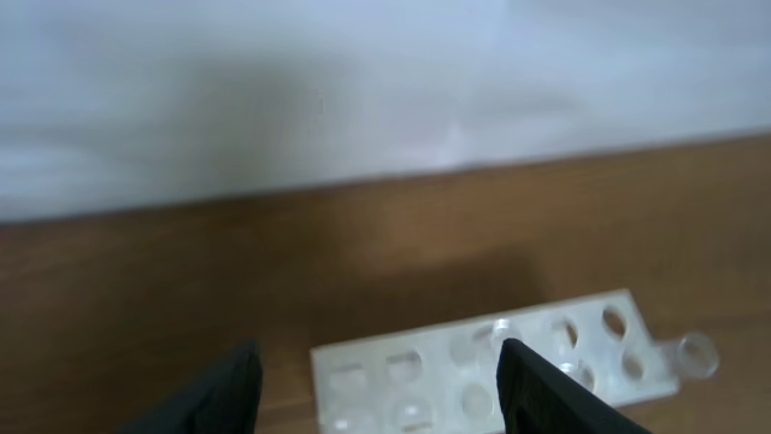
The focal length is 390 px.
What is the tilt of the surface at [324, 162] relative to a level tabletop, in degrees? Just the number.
90

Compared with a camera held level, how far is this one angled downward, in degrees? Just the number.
63

